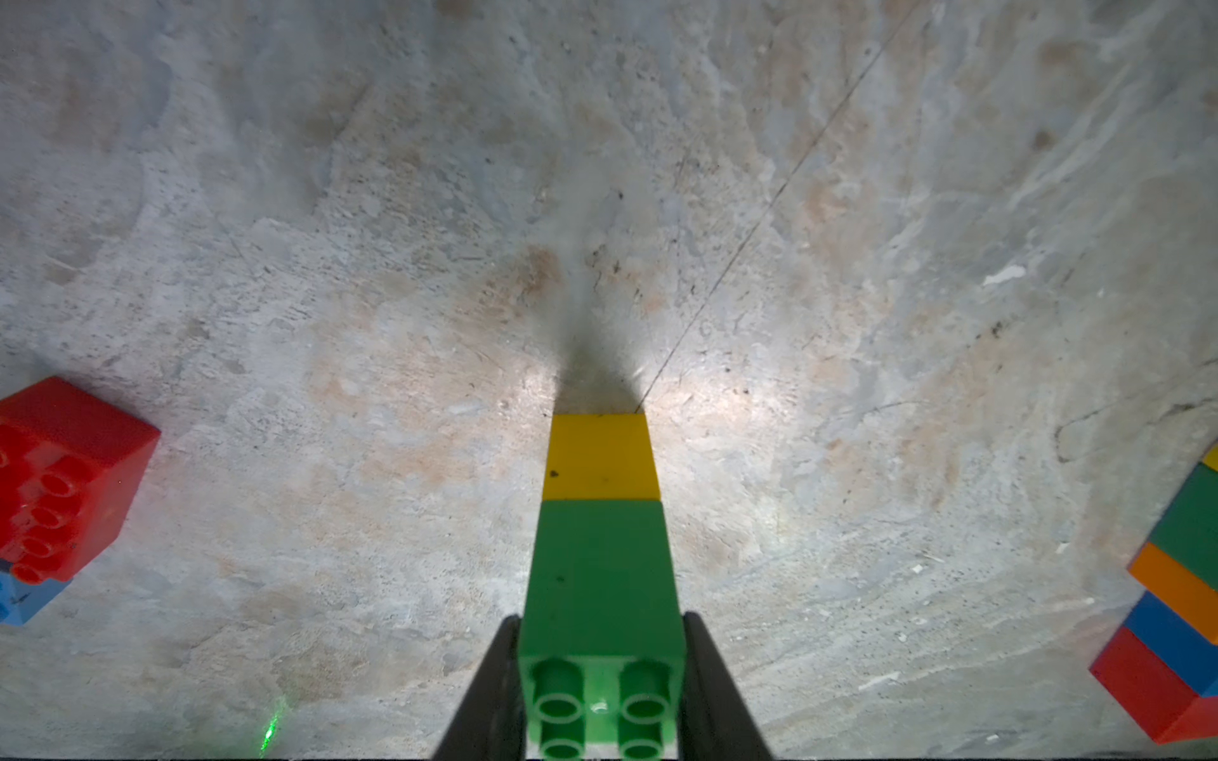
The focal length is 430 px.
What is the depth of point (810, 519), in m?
0.169
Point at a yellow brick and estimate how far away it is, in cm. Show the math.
Position in the image: (598, 461)
Edge pixels: (547, 456), (653, 457)
Span in pixels = sqrt((653 - 547)^2 + (457 - 456)^2) = 106 px
True span ≈ 3.0 cm
Distance from the camera = focal length * true span / span in pixels = 430 * 3.0 / 106 = 12.2 cm
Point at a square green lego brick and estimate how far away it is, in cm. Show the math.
Position in the image: (602, 632)
Edge pixels: (521, 628), (683, 629)
Span in pixels = sqrt((683 - 521)^2 + (629 - 628)^2) = 162 px
True span ≈ 3.0 cm
Distance from the camera = focal length * true span / span in pixels = 430 * 3.0 / 162 = 8.0 cm
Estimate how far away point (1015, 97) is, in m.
0.102
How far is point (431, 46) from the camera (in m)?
0.098
